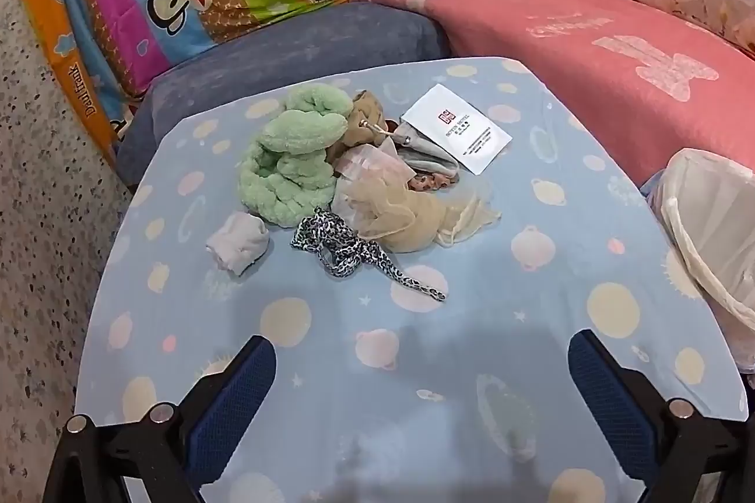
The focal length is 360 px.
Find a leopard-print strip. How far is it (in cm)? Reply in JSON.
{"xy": [354, 254], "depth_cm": 30.9}
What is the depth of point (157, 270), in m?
0.332
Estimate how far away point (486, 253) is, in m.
0.323
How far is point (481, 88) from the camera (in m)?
0.516
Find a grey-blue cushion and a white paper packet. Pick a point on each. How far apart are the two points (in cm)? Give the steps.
Grey-blue cushion: pixel (302, 44), depth: about 75.1 cm
White paper packet: pixel (458, 129), depth: about 39.7 cm
Difference across the image: about 46.5 cm
Depth difference = 75.1 - 39.7 = 35.4 cm
Distance = sqrt(difference across the image^2 + depth difference^2) = sqrt(46.5^2 + 35.4^2) = 58.4 cm
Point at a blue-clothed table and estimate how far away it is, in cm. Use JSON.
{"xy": [476, 376], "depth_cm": 25.2}
